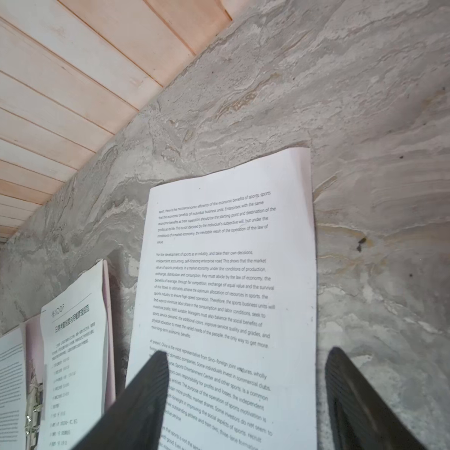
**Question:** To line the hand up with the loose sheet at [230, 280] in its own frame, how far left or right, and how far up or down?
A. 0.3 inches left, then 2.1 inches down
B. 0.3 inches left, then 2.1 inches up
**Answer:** A.

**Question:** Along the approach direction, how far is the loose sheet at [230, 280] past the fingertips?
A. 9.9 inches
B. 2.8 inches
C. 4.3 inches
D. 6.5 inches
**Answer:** C.

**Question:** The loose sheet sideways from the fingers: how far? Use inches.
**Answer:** 0.3 inches left

